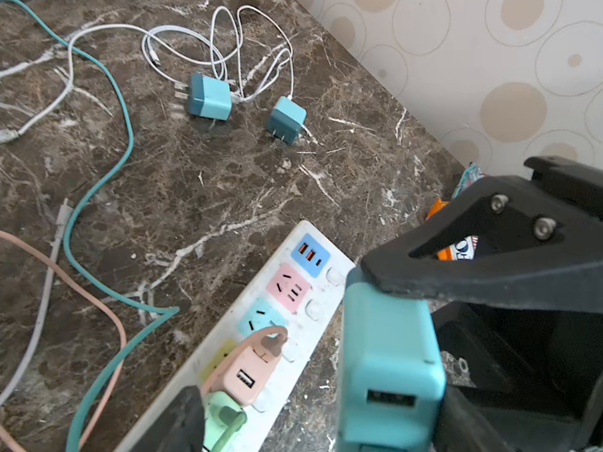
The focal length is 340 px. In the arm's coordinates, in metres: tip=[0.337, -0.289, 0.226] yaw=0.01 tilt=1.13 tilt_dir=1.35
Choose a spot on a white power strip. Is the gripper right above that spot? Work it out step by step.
White power strip: pixel (327, 263)
Going straight down, the gripper lands at: (188, 445)
Error right in the picture ≈ 0.102 m
Error up in the picture ≈ 0.146 m
Picture right, in the arm's axes = (cos(yaw), sin(yaw)) = (cos(0.01), sin(0.01)) = (1.000, 0.010)
Picture up, in the arm's axes = (-sin(yaw), cos(yaw)) = (-0.010, 1.000)
Move = error right × picture right + error up × picture up = 0.102 × (1.000, 0.010) + 0.146 × (-0.010, 1.000) = (0.101, 0.147) m
Goal = tip + move = (0.337, -0.289) + (0.101, 0.147) = (0.438, -0.142) m
Distance to move = √(0.101² + 0.147²) = 0.178 m
Lined up (within 0.02 m)? 0.178 ≥ 0.02, so no
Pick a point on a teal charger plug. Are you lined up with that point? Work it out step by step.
Teal charger plug: pixel (208, 103)
Going straight down, the gripper lands at: (188, 445)
Error right in the picture ≈ -0.044 m (as if seen from straight overhead; perspective puts the point's pixel right of the landing spot)
Error up in the picture ≈ 0.300 m
Picture right, in the arm's axes = (cos(yaw), sin(yaw)) = (cos(0.01), sin(0.01)) = (1.000, 0.010)
Picture up, in the arm's axes = (-sin(yaw), cos(yaw)) = (-0.010, 1.000)
Move = error right × picture right + error up × picture up = -0.044 × (1.000, 0.010) + 0.300 × (-0.010, 1.000) = (-0.047, 0.300) m
Goal = tip + move = (0.337, -0.289) + (-0.047, 0.300) = (0.290, 0.011) m
Distance to move = √((-0.047)² + 0.300²) = 0.304 m
Lined up (within 0.02 m)? 0.304 ≥ 0.02, so no
